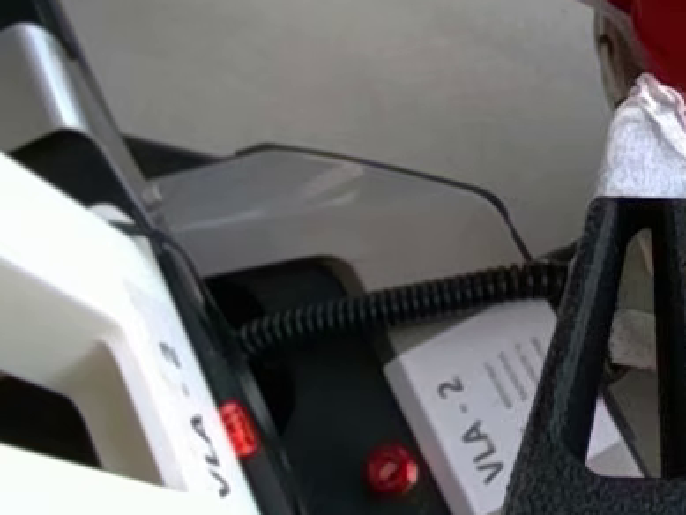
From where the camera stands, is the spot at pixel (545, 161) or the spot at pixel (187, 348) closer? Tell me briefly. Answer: The spot at pixel (187, 348) is in front.
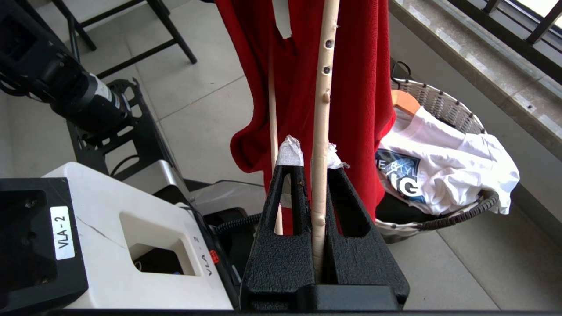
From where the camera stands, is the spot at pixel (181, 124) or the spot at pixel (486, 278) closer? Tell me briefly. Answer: The spot at pixel (486, 278) is in front.
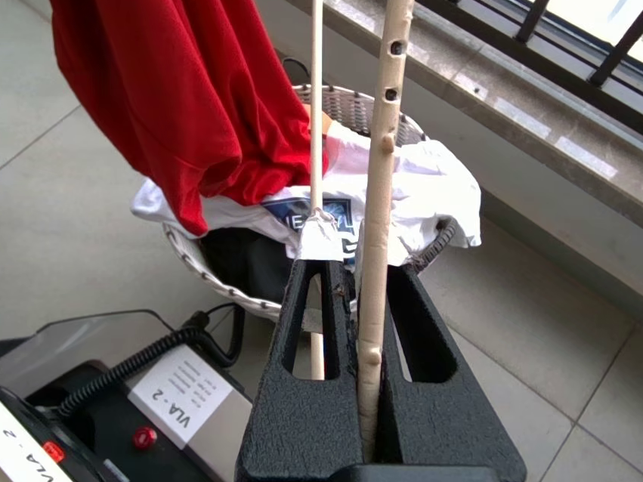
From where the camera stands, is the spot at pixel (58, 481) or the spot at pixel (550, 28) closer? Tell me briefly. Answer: The spot at pixel (58, 481) is in front.
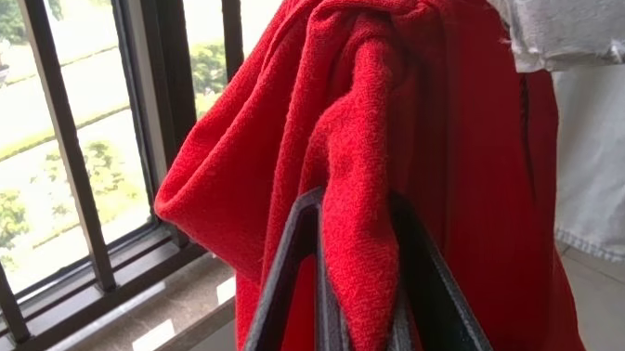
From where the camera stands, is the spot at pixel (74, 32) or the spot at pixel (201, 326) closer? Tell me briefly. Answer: The spot at pixel (74, 32) is in front.
